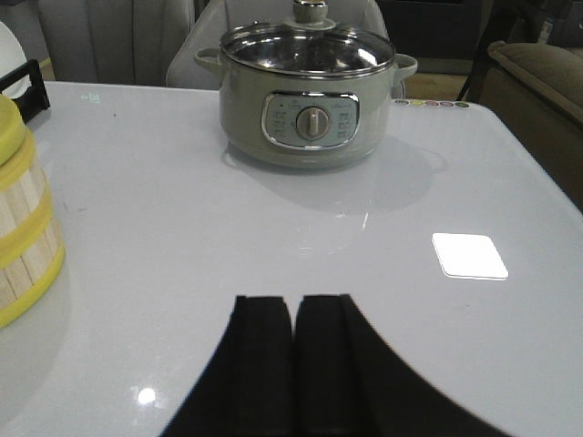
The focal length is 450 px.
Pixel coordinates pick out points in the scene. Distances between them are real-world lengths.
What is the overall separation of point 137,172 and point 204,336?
293mm

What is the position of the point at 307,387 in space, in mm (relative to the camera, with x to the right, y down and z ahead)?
(4, 37, 93)

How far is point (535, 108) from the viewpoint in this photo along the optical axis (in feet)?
4.368

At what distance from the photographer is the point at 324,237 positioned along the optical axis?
500 mm

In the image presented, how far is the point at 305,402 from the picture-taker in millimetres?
88

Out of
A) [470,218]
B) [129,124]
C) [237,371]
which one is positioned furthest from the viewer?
[129,124]

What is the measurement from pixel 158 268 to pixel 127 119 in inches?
14.43

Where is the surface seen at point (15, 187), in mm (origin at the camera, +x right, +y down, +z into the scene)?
(-219, -17, 365)

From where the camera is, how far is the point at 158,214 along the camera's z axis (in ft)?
1.721

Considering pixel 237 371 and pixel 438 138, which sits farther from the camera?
pixel 438 138

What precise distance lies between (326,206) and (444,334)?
21.3 centimetres

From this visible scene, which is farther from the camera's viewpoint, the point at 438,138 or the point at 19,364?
the point at 438,138

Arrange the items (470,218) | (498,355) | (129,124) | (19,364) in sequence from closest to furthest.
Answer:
(19,364) < (498,355) < (470,218) < (129,124)

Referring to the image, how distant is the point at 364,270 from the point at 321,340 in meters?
0.359

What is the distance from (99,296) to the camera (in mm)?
418

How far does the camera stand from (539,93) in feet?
4.287

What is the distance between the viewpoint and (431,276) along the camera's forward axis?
0.457 metres

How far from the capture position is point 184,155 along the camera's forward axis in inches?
25.32

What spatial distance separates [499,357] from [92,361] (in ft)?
1.099

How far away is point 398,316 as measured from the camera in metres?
0.410

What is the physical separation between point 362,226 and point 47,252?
1.069 feet

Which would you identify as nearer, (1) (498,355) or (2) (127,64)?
(1) (498,355)

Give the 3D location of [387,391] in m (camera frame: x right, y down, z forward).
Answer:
(0.018, 0.033, 0.081)
